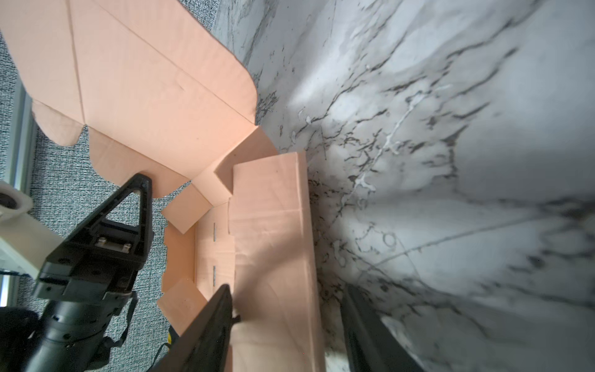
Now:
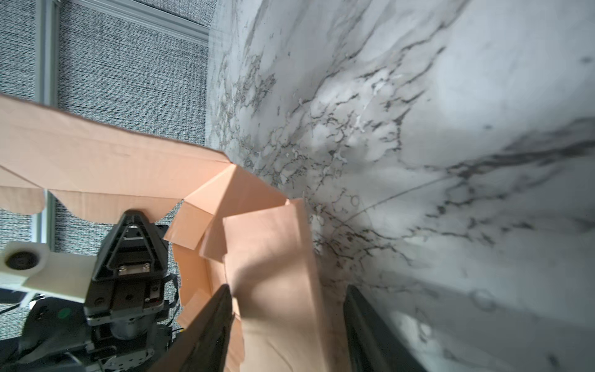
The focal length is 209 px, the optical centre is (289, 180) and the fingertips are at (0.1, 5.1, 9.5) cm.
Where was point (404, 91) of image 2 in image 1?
[456, 105]
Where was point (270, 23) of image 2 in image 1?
[270, 40]
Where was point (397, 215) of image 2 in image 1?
[459, 263]
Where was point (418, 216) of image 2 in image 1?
[494, 268]
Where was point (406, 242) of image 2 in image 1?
[477, 303]
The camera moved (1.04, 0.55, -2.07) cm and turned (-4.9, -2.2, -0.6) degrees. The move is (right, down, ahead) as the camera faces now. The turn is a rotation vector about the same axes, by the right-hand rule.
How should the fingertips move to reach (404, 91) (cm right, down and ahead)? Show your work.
Match in image 1: (456, 105)
Lens distortion: small
Corrected for the turn = (456, 105) rotated by (4.9, 2.2, 0.6) degrees = (477, 83)
Shift in x = 477 - 404 = 73 px
Pixels from centre = 477 - 289 = 188 px
Depth = (focal length · move right - pixels from centre · move ahead) / shift = (209 · 1.04 - 188 · (-2.07)) / 73 = (217.36 - (-389.16)) / 73 = 606.52 / 73 = 8.3 cm
Right of the camera ≈ 4.6 cm
Down from the camera ≈ -3.3 cm
Offset = (right, down, depth) - fingertips = (4.6, -3.3, 8.3) - (0.1, 5.1, 9.5) = (4.5, -8.4, -1.2) cm
Between the fingers? no
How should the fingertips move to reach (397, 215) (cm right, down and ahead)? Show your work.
Match in image 1: (459, 263)
Lens distortion: small
Corrected for the turn = (459, 263) rotated by (4.9, 2.2, 0.6) degrees = (466, 247)
Shift in x = 466 - 397 = 69 px
Pixels from centre = 466 - 289 = 177 px
Depth = (focal length · move right - pixels from centre · move ahead) / shift = (209 · 1.04 - 177 · (-2.07)) / 69 = (217.36 - (-366.39)) / 69 = 583.75 / 69 = 8.5 cm
Right of the camera = (x - centre x) · depth / focal length = (397 - 289) · 8.5 / 209 = 4.4 cm
Down from the camera = (y - centre y) · depth / focal length = (215 - 180) · 8.5 / 209 = 1.4 cm
Offset = (right, down, depth) - fingertips = (4.4, 1.4, 8.5) - (0.1, 5.1, 9.5) = (4.3, -3.7, -1.0) cm
Between the fingers? no
